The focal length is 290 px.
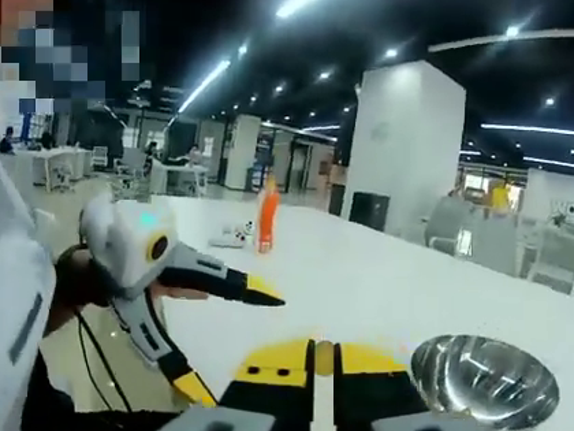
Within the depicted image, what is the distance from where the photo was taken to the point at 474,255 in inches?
78.96

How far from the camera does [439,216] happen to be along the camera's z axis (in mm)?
2425

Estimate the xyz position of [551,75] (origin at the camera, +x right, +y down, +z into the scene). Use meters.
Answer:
(3.187, -1.712, 2.082)

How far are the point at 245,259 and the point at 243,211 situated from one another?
794 mm

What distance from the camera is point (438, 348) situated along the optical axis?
320mm

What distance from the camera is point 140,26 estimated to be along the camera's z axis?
321.3 centimetres

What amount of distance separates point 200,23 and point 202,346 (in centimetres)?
407.6

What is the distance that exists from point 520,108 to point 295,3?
3793mm

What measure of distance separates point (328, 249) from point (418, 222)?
2.204 metres

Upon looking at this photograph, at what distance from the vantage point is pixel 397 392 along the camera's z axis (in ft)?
0.213

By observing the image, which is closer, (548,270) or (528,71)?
(548,270)

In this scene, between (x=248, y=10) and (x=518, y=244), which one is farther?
(x=248, y=10)

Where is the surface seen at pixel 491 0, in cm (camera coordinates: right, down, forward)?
(175.9, -193.9, 153.9)

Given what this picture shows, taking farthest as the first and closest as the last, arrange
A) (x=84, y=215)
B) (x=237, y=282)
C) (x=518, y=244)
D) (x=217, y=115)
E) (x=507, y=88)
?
1. (x=217, y=115)
2. (x=507, y=88)
3. (x=518, y=244)
4. (x=237, y=282)
5. (x=84, y=215)

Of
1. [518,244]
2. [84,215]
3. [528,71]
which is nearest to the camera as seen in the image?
[84,215]

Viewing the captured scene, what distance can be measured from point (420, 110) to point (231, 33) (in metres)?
2.728

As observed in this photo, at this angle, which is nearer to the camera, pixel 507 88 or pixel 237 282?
pixel 237 282

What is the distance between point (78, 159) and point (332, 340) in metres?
7.610

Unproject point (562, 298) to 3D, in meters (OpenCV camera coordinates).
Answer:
(0.931, 0.314, 0.620)

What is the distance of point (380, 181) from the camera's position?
3.266m

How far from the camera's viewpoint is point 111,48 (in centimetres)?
383.6

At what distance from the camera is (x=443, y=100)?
299.5 centimetres

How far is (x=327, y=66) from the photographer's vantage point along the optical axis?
3.909 meters
